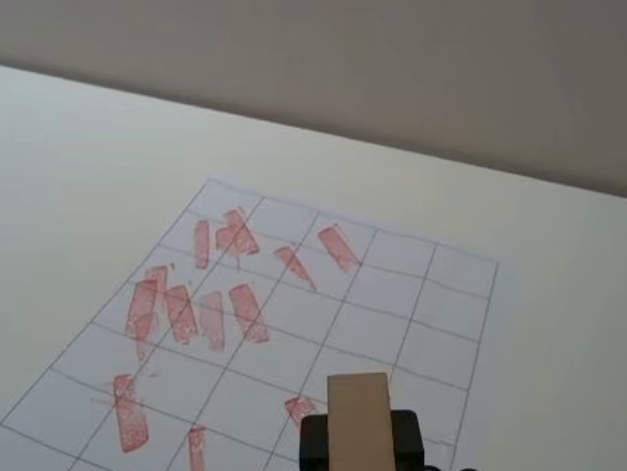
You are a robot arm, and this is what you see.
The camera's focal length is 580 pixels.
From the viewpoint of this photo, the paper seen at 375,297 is 33.1 centimeters away.
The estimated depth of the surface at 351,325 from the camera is 31.8 centimeters.
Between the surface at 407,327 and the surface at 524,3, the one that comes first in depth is the surface at 407,327.
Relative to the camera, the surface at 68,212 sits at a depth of 37.4 centimeters.
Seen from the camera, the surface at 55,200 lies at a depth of 38.1 centimeters.
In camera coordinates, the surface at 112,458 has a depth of 26.7 centimeters.
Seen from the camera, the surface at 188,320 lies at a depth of 32.1 centimeters.
